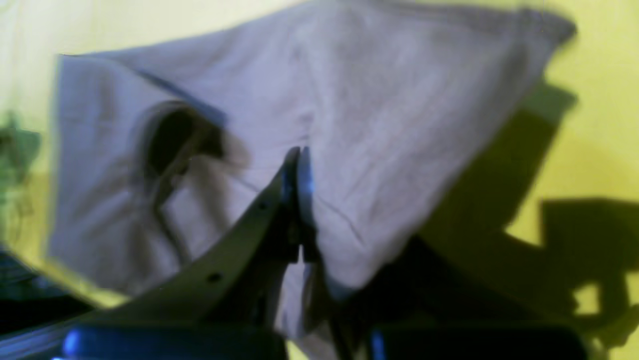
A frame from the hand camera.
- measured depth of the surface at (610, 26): 4.8 inches.
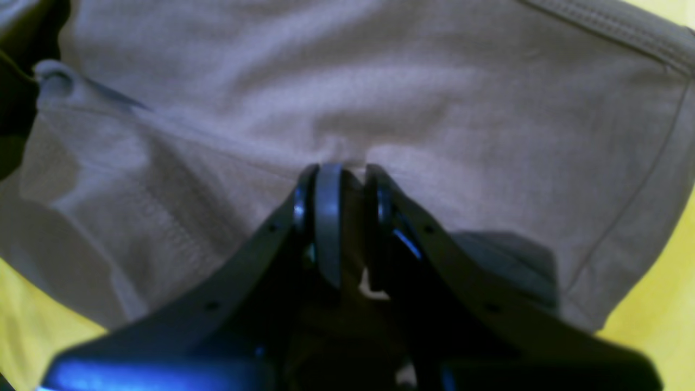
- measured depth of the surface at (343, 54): 4.4 inches.
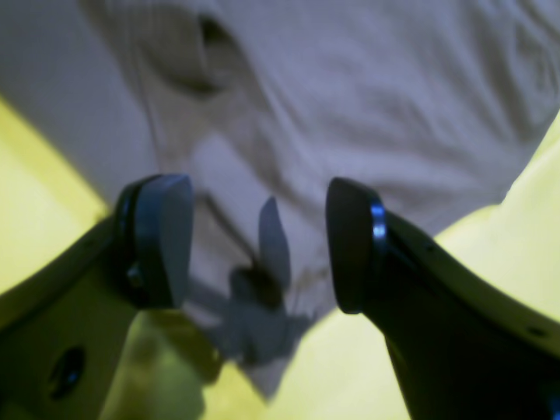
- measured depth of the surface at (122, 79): 5.6 inches.
